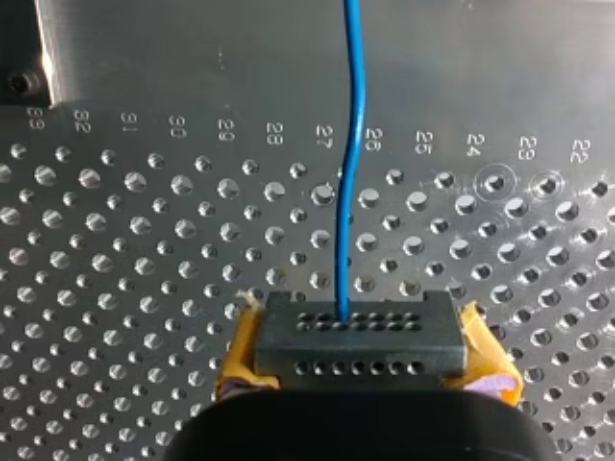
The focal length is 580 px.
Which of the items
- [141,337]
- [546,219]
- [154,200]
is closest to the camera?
[546,219]

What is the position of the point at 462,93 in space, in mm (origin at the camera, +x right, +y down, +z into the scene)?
(59, -52, 218)

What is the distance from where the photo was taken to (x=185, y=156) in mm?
246

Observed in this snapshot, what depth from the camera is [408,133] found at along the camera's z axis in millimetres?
227

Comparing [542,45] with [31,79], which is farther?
[31,79]

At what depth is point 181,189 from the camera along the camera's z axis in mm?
252

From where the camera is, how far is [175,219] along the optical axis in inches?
10.16

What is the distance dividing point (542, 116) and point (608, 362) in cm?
11.9

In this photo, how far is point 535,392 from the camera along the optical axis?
26.3cm

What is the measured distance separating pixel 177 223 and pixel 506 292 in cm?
14.8

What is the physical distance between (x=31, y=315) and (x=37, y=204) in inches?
2.35

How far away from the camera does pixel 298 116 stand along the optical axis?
0.232 m

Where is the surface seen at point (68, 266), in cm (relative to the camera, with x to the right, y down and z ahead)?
(-11.0, 1.7, 27.6)

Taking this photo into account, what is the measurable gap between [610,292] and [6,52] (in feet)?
0.864

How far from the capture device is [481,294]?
0.249 meters

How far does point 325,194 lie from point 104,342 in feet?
0.446

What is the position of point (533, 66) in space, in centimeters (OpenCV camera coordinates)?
(8.3, -6.1, 21.0)

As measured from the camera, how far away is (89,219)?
0.265 metres

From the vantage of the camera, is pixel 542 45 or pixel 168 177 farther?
pixel 168 177

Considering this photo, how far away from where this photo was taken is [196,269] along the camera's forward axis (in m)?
0.267

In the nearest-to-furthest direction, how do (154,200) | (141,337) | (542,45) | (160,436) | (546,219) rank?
(542,45) < (546,219) < (154,200) < (141,337) < (160,436)

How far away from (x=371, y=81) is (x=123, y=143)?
0.348 feet

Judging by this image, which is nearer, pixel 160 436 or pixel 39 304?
pixel 39 304
